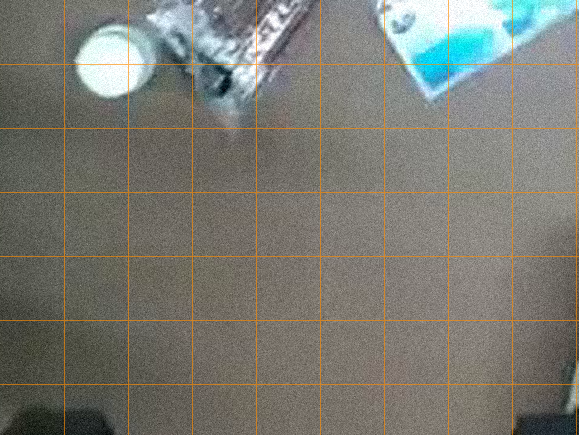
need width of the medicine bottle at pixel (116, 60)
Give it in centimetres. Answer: 4.1 cm
